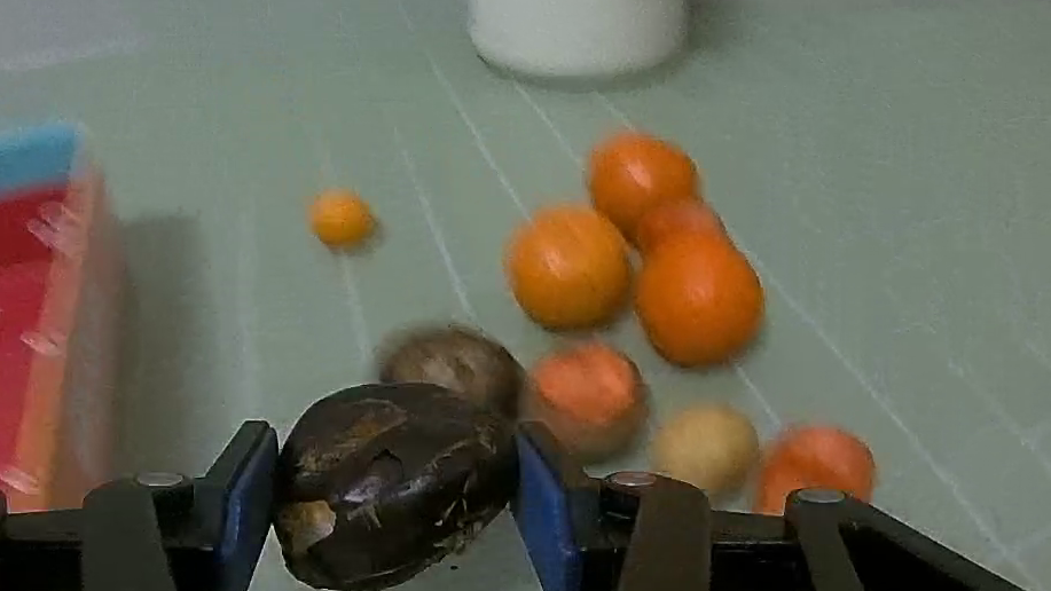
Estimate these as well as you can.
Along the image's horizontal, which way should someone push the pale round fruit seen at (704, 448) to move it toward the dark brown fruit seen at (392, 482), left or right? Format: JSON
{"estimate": "left"}
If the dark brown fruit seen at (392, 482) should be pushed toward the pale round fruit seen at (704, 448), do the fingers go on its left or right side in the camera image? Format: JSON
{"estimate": "left"}
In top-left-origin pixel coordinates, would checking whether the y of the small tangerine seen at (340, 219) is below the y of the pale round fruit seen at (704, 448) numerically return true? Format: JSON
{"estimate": "yes"}
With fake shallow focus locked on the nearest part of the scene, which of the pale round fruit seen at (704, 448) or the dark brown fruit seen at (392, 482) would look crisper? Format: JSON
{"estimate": "the dark brown fruit"}
